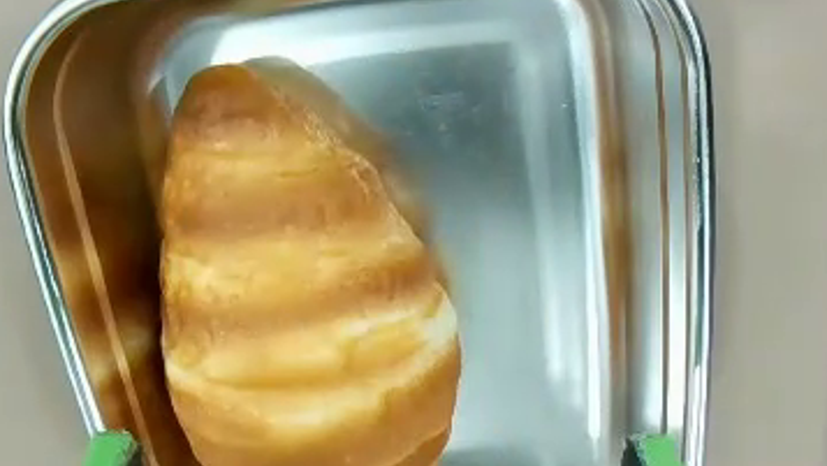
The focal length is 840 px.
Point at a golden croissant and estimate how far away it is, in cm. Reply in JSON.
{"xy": [304, 318], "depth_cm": 17.1}
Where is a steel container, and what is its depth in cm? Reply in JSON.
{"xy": [691, 226], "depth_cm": 14.7}
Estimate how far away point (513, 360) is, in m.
0.217
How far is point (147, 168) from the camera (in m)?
0.196
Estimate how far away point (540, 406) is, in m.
0.221
